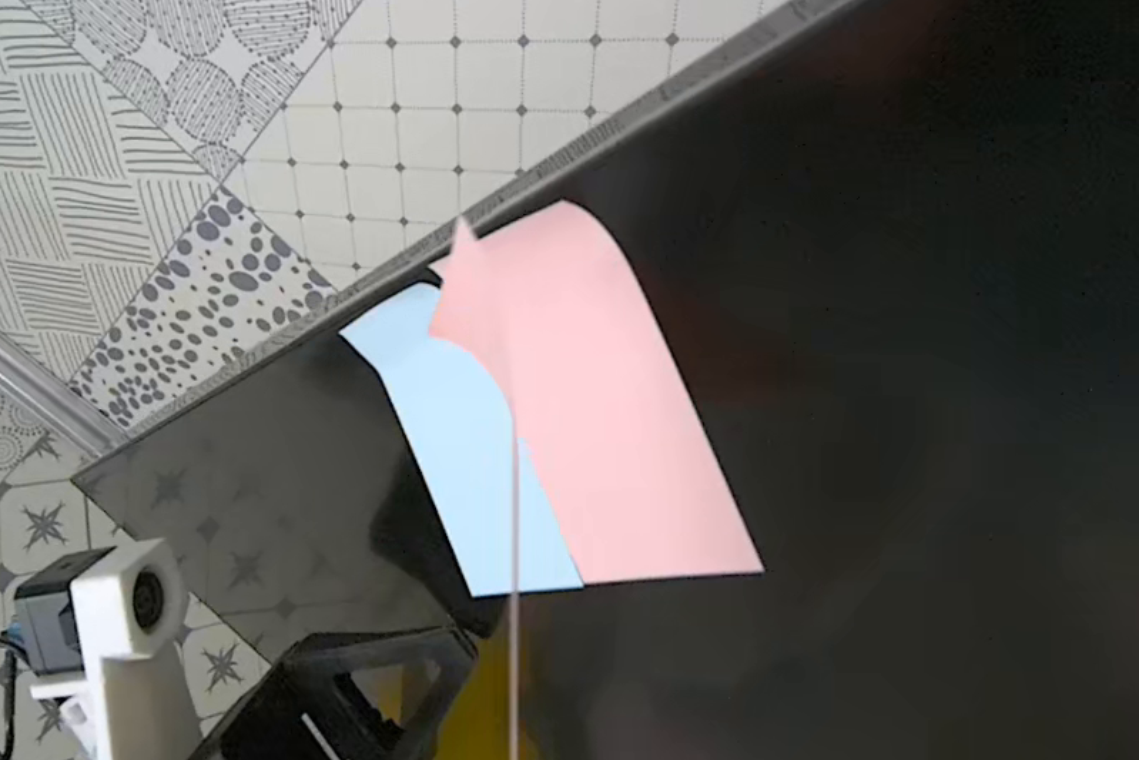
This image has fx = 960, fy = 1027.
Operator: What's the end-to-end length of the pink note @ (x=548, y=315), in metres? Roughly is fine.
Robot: ~0.09 m
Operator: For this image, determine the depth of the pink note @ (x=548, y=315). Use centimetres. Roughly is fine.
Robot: ~20 cm
